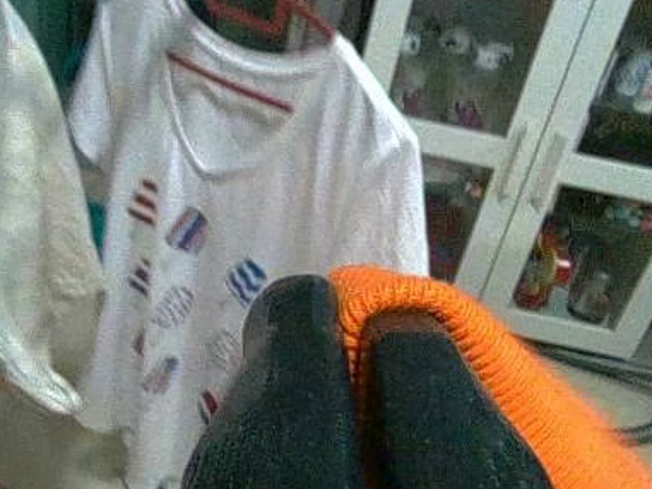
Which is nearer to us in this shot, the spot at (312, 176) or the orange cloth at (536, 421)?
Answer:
Of the spot at (312, 176) and the orange cloth at (536, 421), the camera is closer to the orange cloth at (536, 421).
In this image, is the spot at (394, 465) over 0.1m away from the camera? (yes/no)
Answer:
no
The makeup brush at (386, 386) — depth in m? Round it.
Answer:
I don't see a makeup brush.
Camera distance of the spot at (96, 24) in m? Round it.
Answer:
Along the camera's viewing axis, the spot at (96, 24) is 0.61m out.
